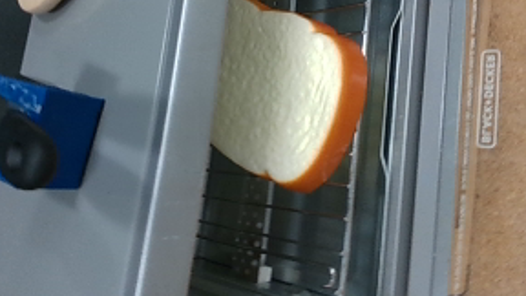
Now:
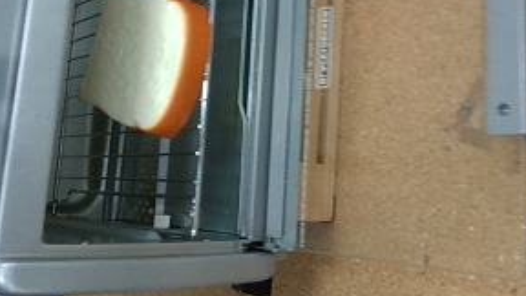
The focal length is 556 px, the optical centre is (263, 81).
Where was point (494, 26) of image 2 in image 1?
out of view
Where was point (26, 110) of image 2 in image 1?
[173, 165]
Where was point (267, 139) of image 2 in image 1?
[410, 199]
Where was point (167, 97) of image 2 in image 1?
[313, 149]
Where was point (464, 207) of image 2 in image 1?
out of view
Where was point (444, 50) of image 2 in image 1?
out of view
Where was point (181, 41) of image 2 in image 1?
[336, 84]
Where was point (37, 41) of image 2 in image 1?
[188, 81]
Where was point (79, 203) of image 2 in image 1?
hidden
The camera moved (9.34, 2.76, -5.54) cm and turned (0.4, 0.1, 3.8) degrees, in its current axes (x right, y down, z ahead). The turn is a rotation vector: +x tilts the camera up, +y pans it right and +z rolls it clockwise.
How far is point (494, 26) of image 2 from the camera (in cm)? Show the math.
In image 1: out of view, so can't triangulate
Depth ~ 31.1 cm
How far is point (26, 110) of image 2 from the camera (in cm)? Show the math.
In image 1: (173, 165)
Lens distortion: small
Corrected for the turn = (173, 165) rotated by (-0.4, -0.1, -3.8) degrees = (178, 175)
Disparity in x = 178 - 26 = 152 px
Pixels from centre = 178 - 263 = -85 px
Depth = (focal length * move right - pixels from centre * move ahead) / disparity = (556 * 9.34 - (-85) * (-5.54)) / 152 = (5193.04 - 470.9) / 152 = 4722.14 / 152 = 31.1 cm
